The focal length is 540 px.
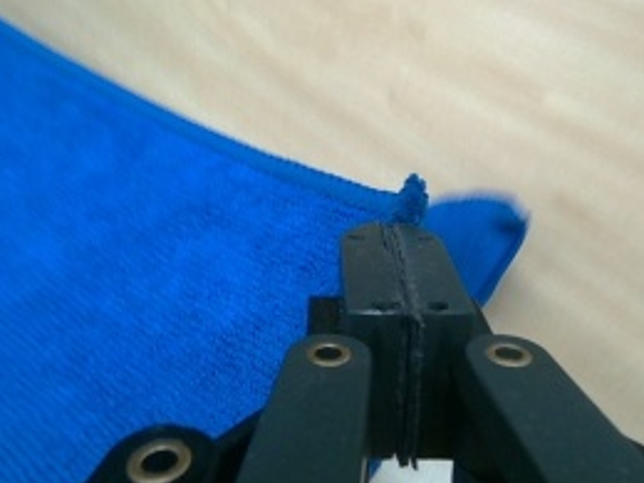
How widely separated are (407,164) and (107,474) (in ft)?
0.650

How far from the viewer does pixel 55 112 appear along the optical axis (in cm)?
24.4

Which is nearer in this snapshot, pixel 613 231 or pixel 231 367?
pixel 231 367

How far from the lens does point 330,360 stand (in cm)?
6.9

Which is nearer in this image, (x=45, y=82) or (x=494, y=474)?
(x=494, y=474)

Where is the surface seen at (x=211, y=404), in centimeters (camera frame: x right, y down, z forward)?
(-3.4, 5.1, 17.0)

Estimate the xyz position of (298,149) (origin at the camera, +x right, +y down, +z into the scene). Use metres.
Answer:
(-0.010, -0.041, 0.241)

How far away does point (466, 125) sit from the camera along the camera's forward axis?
247 mm

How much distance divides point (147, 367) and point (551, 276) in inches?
5.87

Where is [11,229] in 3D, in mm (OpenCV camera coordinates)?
(-121, -5, 212)

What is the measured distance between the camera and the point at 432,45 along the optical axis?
280 millimetres

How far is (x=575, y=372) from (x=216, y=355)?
0.122m

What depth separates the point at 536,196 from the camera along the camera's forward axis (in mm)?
223

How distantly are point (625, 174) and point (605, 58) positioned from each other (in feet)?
0.263

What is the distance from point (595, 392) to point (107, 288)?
0.174 meters

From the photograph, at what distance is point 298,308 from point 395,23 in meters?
0.184

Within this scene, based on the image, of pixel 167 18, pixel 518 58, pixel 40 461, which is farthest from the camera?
pixel 167 18

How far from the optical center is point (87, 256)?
20.5 centimetres

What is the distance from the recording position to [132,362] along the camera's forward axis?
7.08 inches

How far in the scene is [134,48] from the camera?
284mm

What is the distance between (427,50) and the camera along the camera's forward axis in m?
0.278

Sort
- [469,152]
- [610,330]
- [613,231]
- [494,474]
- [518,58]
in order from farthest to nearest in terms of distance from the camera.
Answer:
1. [518,58]
2. [469,152]
3. [613,231]
4. [610,330]
5. [494,474]

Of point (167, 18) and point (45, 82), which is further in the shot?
point (167, 18)
